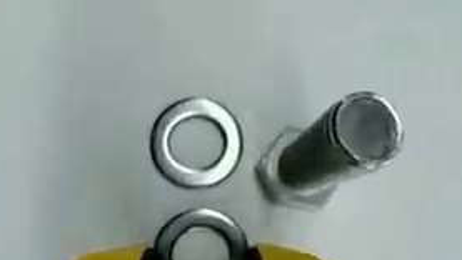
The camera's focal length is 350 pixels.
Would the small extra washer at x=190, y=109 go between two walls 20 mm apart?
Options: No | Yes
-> No
